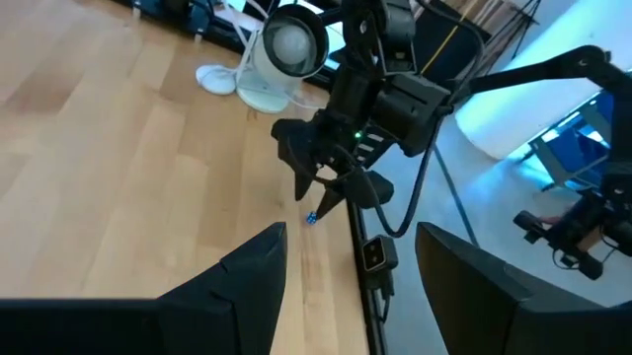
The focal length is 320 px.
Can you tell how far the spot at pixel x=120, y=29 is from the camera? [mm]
About 527 mm
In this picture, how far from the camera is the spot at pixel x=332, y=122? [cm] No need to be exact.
About 39 cm
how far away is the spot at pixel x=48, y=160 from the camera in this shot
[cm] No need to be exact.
About 35 cm
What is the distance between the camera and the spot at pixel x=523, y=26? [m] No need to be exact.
About 3.10 m
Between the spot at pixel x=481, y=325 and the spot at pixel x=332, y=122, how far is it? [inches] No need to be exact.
About 13 in
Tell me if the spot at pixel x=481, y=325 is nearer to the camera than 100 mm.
Yes
